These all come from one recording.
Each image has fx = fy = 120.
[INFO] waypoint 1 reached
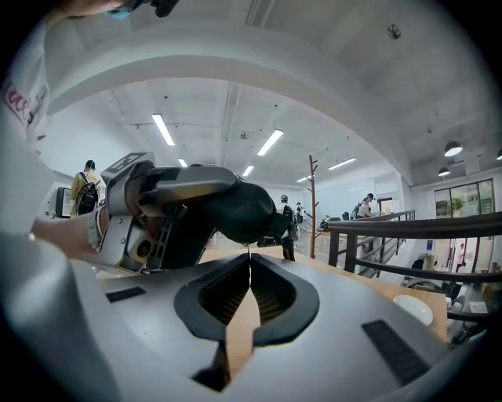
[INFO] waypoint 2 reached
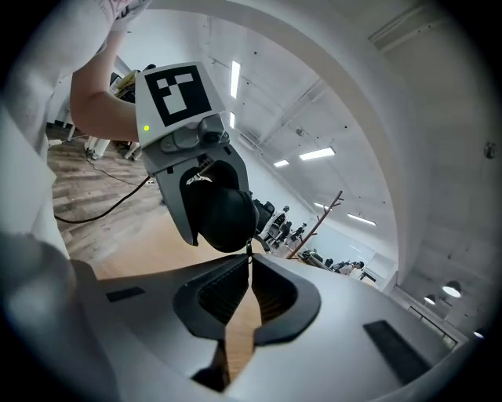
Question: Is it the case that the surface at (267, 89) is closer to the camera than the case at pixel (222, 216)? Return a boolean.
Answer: false

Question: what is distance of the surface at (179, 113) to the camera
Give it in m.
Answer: 0.08 m

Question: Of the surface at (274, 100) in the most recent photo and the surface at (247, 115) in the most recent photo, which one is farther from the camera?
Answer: the surface at (247, 115) in the most recent photo

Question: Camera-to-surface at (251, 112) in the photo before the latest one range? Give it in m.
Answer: 2.93 m

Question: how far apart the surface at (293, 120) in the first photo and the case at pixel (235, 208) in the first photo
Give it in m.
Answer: 4.03 m

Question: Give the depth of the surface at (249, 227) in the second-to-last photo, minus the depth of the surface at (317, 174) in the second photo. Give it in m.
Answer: -4.46 m

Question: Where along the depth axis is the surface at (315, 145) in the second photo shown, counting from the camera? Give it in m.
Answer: 3.49 m

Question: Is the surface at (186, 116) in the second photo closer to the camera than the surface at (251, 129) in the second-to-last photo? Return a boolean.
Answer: true

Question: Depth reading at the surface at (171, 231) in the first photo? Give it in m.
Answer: 0.13 m

